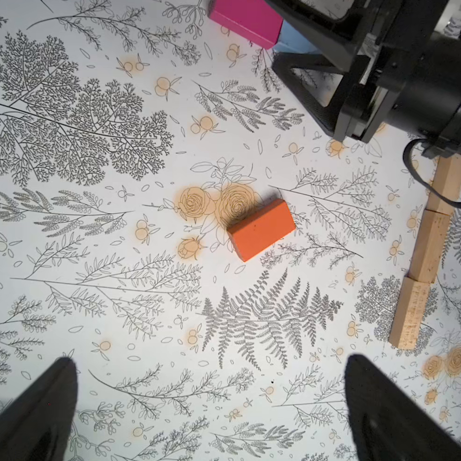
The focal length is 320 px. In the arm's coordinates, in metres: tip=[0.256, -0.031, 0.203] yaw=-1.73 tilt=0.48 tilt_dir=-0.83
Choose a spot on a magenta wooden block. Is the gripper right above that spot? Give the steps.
Magenta wooden block: pixel (244, 13)
Where the gripper would land: (140, 231)
Offset right in the image ≈ 0.087 m
Offset up in the image ≈ 0.170 m
Image right, in the arm's axes = (cos(yaw), sin(yaw)) = (cos(-1.73), sin(-1.73)) = (-0.159, -0.987)
Image up, in the arm's axes = (-sin(yaw), cos(yaw)) = (0.987, -0.159)
Move = offset right * image right + offset up * image up = 0.087 * (-0.159, -0.987) + 0.170 * (0.987, -0.159) = (0.154, -0.113) m
Goal = tip + move = (0.256, -0.031) + (0.154, -0.113) = (0.410, -0.144) m
Length of the move = sqrt(0.154^2 + (-0.113)^2) = 0.191 m
Lined up (within 0.02 m)? 0.191 >= 0.02, so no
